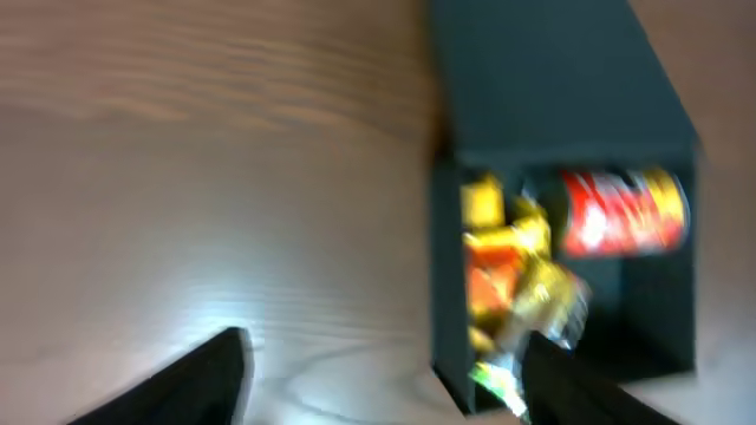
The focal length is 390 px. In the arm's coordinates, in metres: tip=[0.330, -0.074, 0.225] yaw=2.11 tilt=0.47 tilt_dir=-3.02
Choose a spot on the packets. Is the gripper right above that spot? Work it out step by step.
Packets: at (508, 260)
Spot straight below the gripper: (323, 244)
Offset right in the picture ≈ 0.143 m
Offset up in the picture ≈ -0.008 m
Picture right, in the arm's axes = (cos(yaw), sin(yaw)) = (cos(2.11), sin(2.11)) = (-0.513, 0.858)
Picture up, in the arm's axes = (-sin(yaw), cos(yaw)) = (-0.858, -0.513)
Move = offset right · picture right + offset up · picture up = 0.143 · (-0.513, 0.858) + (-0.008) · (-0.858, -0.513) = (-0.066, 0.127) m
Target = tip + move = (0.330, -0.074) + (-0.066, 0.127) = (0.264, 0.053) m
Length of the move = √((-0.066)² + 0.127²) = 0.143 m
Lined up (within 0.02 m)? 0.143 ≥ 0.02, so no
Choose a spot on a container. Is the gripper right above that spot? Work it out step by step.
Container: at (555, 96)
Spot straight below the gripper: (323, 244)
Offset right in the picture ≈ 0.166 m
Offset up in the picture ≈ 0.118 m
Picture right, in the arm's axes = (cos(yaw), sin(yaw)) = (cos(2.11), sin(2.11)) = (-0.513, 0.858)
Picture up, in the arm's axes = (-sin(yaw), cos(yaw)) = (-0.858, -0.513)
Move = offset right · picture right + offset up · picture up = 0.166 · (-0.513, 0.858) + 0.118 · (-0.858, -0.513) = (-0.186, 0.082) m
Target = tip + move = (0.330, -0.074) + (-0.186, 0.082) = (0.144, 0.008) m
Length of the move = √((-0.186)² + 0.082²) = 0.203 m
Lined up (within 0.02 m)? 0.203 ≥ 0.02, so no
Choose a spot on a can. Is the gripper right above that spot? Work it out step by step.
Can: at (620, 213)
Spot straight below the gripper: (323, 244)
Offset right in the picture ≈ 0.223 m
Offset up in the picture ≈ 0.031 m
Picture right, in the arm's axes = (cos(yaw), sin(yaw)) = (cos(2.11), sin(2.11)) = (-0.513, 0.858)
Picture up, in the arm's axes = (-sin(yaw), cos(yaw)) = (-0.858, -0.513)
Move = offset right · picture right + offset up · picture up = 0.223 · (-0.513, 0.858) + 0.031 · (-0.858, -0.513) = (-0.141, 0.175) m
Target = tip + move = (0.330, -0.074) + (-0.141, 0.175) = (0.189, 0.101) m
Length of the move = √((-0.141)² + 0.175²) = 0.225 m
Lined up (within 0.02 m)? 0.225 ≥ 0.02, so no
